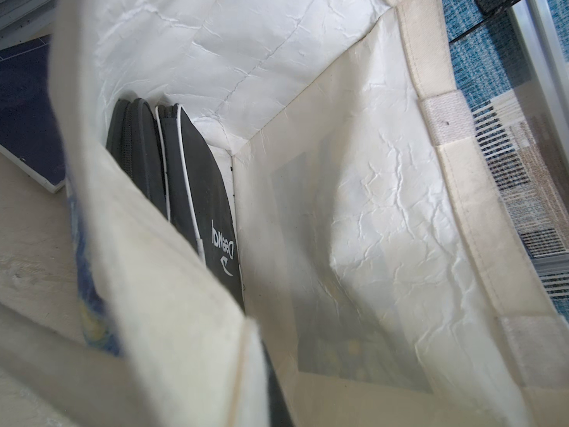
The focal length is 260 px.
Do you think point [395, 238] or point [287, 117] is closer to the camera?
Point [395, 238]
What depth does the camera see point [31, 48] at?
Approximately 243 millimeters
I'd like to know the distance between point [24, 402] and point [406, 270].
Approximately 317 millimeters
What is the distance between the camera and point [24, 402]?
Approximately 180 millimeters
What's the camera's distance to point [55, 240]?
Approximately 220 millimeters
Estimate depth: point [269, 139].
Approximately 320 millimeters
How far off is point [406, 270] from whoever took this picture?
Approximately 226 millimeters
